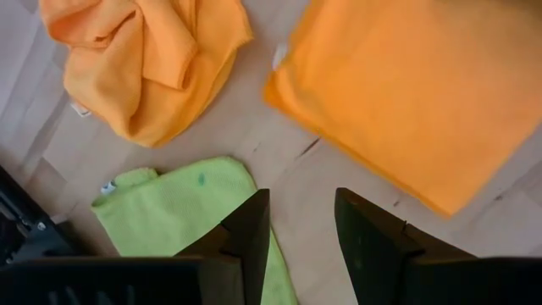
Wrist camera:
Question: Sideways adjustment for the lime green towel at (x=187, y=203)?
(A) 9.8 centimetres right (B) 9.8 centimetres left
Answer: (B) 9.8 centimetres left

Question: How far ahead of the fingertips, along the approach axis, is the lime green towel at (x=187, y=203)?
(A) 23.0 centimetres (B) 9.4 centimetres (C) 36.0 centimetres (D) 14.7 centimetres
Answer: (D) 14.7 centimetres

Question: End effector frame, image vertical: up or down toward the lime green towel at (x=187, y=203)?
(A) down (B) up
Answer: (A) down

